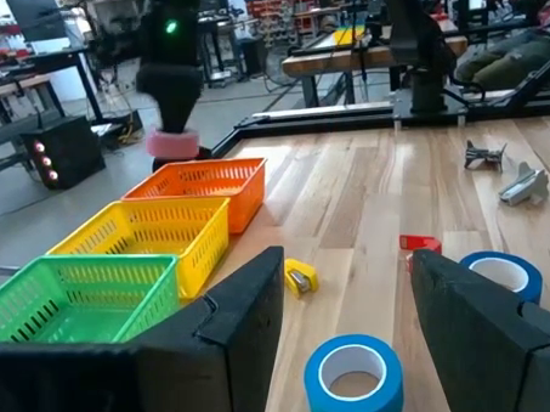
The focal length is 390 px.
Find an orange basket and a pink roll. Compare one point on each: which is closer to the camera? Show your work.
Orange basket: at (215, 178), depth ≈ 54.1 cm
Pink roll: at (169, 146), depth ≈ 48.5 cm
Comparison: 48.5 < 54.1
Closer to the camera: pink roll
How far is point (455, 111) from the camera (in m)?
0.682
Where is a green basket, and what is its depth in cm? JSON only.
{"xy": [80, 298], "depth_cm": 37.1}
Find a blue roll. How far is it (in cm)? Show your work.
Pixel: (352, 353)
Edge pixels: (304, 376), (401, 376)
Size in pixels = 401 - 304 = 97 px
Real size ≈ 6.0 cm
Distance = focal length * real size / size in pixels = 390 * 6.0 / 97 = 24.1 cm
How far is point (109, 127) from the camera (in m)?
4.103
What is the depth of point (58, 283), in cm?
36.7
